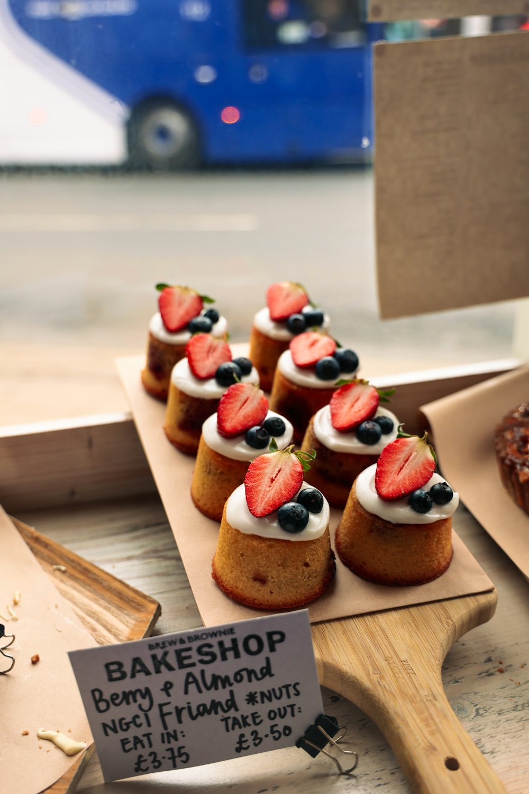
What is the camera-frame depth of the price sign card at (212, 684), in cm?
60.5
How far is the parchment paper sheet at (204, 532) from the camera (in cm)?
68.5
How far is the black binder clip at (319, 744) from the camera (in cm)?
62.9
